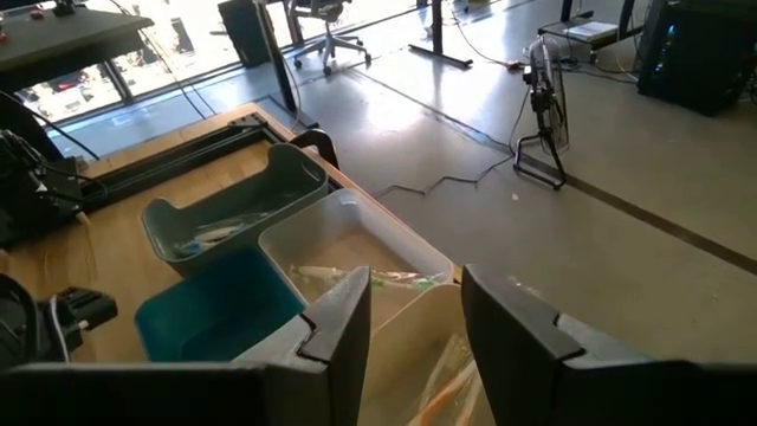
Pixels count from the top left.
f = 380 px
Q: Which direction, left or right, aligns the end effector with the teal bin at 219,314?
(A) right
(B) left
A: B
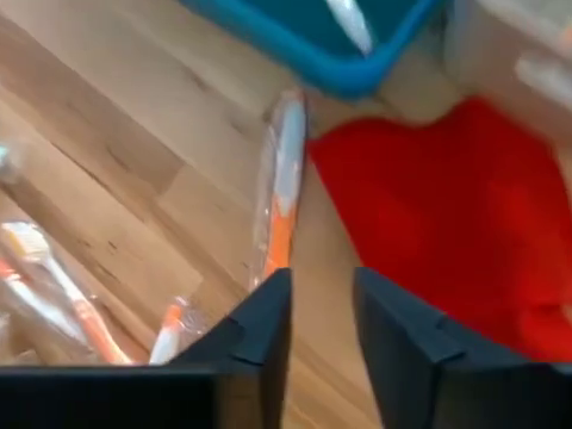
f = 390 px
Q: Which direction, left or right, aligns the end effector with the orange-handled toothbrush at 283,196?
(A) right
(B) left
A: B
